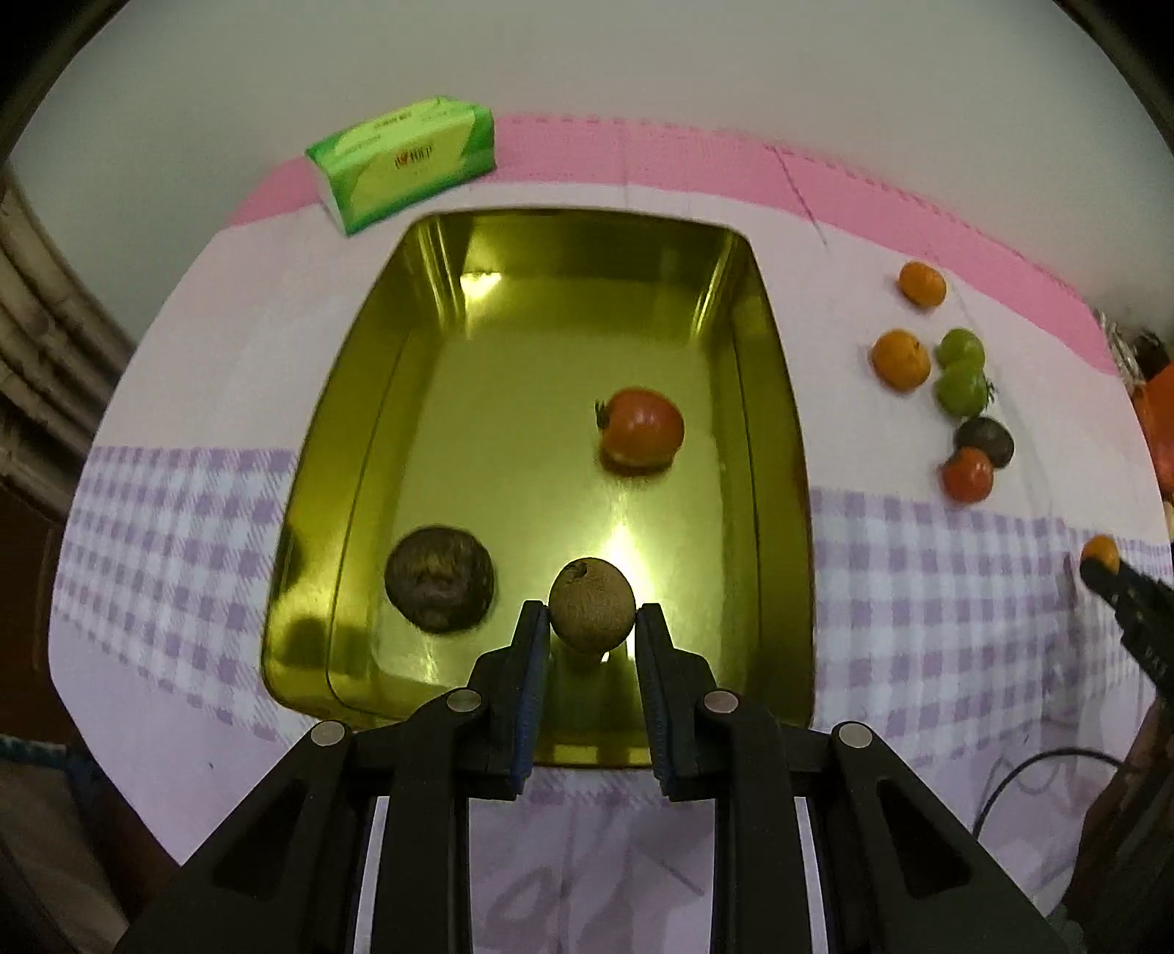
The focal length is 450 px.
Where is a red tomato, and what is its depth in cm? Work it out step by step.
Location: (642, 425)
Opposite edges: (638, 387), (643, 470)
Size in the image = √((643 - 638)² + (470 - 387)²) = 83 px
True size ≈ 3.3 cm
Depth = focal length · true size / size in the image = 450 · 3.3 / 83 = 17.9 cm
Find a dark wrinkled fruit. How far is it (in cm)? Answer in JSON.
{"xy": [438, 577], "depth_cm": 14.5}
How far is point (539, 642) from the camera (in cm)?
10.3
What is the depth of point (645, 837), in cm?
13.5
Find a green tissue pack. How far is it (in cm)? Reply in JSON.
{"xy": [385, 164], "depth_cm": 22.7}
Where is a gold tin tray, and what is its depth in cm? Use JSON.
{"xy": [483, 349], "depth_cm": 21.2}
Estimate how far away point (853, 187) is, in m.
0.319
